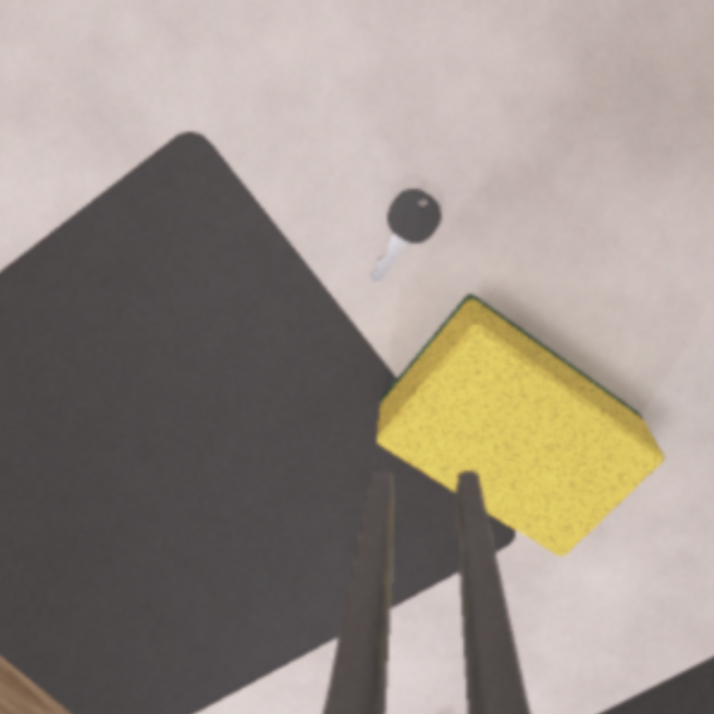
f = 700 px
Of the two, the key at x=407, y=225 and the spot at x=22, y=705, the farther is the spot at x=22, y=705.
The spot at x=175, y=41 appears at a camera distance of 27.8 centimetres.
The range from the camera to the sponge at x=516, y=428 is 30.1 centimetres.
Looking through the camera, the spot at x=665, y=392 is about 33.0 centimetres away.
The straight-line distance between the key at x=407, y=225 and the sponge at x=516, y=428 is 10.0 centimetres.
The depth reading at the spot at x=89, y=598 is 41.3 centimetres.
